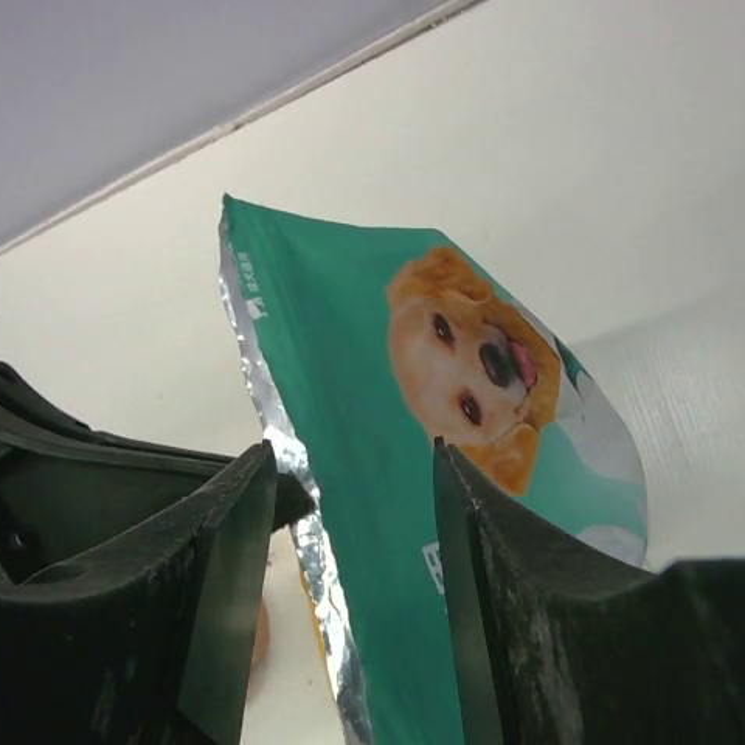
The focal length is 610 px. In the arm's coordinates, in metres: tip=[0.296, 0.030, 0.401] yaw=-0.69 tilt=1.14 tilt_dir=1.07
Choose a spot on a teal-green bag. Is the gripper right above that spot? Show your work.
Teal-green bag: pixel (382, 345)
Going straight down, the gripper lands at: (551, 496)
Error right in the picture ≈ -0.025 m
Error up in the picture ≈ 0.052 m
Picture right, in the arm's axes = (cos(yaw), sin(yaw)) = (cos(-0.69), sin(-0.69)) = (0.771, -0.637)
Picture up, in the arm's axes = (-sin(yaw), cos(yaw)) = (0.637, 0.771)
Move = error right · picture right + error up · picture up = -0.025 · (0.771, -0.637) + 0.052 · (0.637, 0.771) = (0.014, 0.056) m
Target = tip + move = (0.296, 0.030) + (0.014, 0.056) = (0.310, 0.086) m
Length of the move = √(0.014² + 0.056²) = 0.058 m
Lined up (within 0.02 m)? 0.058 ≥ 0.02, so no
